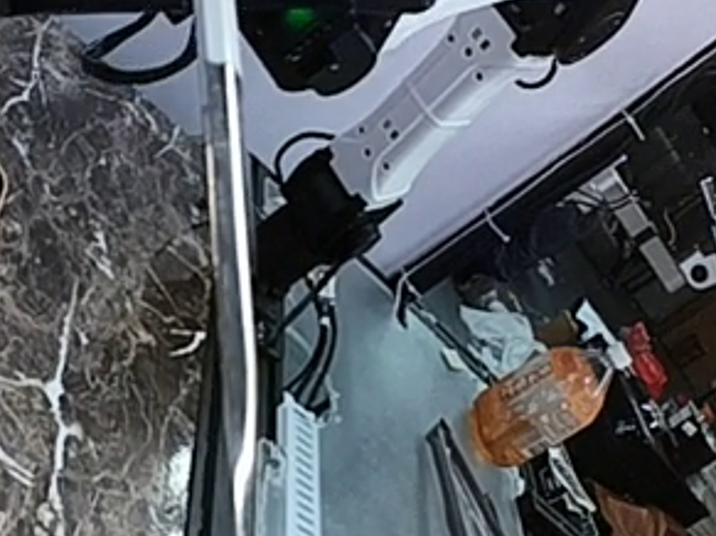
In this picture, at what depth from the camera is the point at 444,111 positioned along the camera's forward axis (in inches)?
23.88

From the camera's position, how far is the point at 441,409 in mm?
952

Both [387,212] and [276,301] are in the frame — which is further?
[276,301]

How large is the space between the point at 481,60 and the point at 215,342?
0.940 ft

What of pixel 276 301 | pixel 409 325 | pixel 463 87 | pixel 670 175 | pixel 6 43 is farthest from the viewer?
pixel 409 325

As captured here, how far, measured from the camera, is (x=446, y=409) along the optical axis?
0.961m

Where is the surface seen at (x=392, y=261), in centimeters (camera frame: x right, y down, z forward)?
(4.2, -0.7, 102.9)

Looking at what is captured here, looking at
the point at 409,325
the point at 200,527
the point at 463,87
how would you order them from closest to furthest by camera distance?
the point at 200,527 < the point at 463,87 < the point at 409,325

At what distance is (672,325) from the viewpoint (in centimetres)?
548.3

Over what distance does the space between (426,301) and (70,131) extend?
595 millimetres

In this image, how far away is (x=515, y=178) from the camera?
3.190 ft

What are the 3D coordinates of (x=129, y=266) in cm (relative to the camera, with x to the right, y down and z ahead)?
(-16.8, -0.1, 60.8)

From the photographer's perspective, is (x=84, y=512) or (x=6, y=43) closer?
(x=84, y=512)

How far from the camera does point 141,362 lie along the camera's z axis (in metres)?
0.555

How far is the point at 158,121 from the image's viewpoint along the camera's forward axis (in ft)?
2.597

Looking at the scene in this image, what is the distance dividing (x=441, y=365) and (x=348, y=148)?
43.3cm

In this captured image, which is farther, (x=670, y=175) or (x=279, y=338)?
(x=670, y=175)

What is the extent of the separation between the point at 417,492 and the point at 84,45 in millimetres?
529

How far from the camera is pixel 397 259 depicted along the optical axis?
1.030 m

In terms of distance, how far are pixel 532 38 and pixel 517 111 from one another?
386mm

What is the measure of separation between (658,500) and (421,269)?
324.8cm

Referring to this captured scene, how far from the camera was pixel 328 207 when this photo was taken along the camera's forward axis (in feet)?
2.278

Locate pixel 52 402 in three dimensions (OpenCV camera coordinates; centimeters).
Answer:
(-17.5, 7.8, 46.2)
